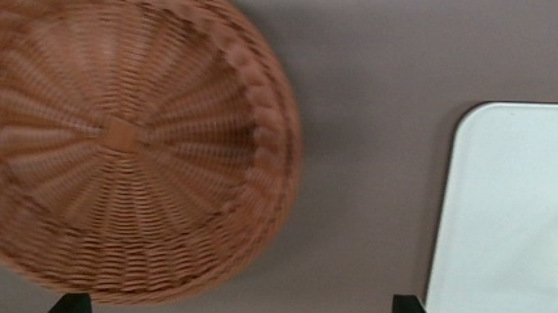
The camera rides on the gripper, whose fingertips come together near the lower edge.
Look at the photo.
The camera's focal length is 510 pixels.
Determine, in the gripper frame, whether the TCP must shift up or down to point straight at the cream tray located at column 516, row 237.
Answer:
Go down.
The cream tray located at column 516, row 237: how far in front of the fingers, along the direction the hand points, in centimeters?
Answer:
Roughly 32.1 cm ahead of the tips.
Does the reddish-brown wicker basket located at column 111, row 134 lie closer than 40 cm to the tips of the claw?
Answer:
Yes
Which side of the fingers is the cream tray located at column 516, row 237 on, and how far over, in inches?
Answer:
Approximately 9.6 in right.
